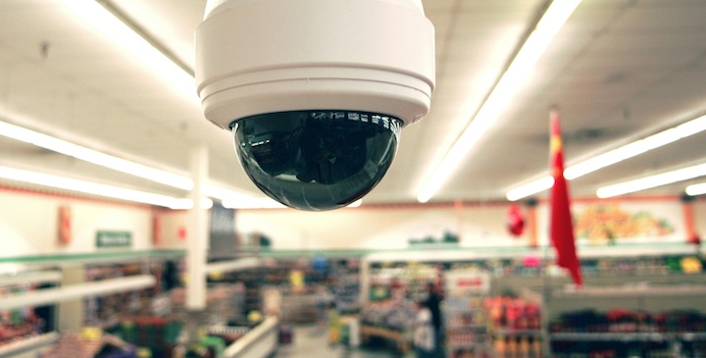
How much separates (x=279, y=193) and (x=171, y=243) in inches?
685

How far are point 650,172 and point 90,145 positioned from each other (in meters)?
12.0

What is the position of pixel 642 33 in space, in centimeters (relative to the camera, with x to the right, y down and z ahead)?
(245, -123, 442)

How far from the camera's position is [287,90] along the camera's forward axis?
0.55m

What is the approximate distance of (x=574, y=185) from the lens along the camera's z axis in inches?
551

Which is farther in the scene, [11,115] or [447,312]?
[447,312]

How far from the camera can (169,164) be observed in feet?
31.7

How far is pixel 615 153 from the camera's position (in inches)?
347

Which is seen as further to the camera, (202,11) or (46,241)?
(46,241)

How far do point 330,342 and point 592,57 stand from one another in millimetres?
8988

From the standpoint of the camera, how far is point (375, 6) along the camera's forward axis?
57cm

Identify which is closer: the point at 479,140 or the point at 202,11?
the point at 202,11

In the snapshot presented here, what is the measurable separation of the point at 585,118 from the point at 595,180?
6709 mm

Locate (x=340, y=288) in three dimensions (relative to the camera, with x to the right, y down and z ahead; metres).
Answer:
(-0.43, 3.62, 15.93)

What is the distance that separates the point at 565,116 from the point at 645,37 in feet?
8.39

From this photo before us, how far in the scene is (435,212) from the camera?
16.9m

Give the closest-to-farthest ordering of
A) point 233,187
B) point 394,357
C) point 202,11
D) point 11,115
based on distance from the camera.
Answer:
point 202,11
point 11,115
point 394,357
point 233,187

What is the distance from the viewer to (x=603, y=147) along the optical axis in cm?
919

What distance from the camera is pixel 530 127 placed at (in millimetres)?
7552

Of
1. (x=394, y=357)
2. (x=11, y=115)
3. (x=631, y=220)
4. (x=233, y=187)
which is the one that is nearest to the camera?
(x=11, y=115)

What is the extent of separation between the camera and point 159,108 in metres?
5.96

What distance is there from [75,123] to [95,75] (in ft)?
7.10

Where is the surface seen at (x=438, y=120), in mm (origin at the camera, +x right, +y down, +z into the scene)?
(1208, -835, 7148)
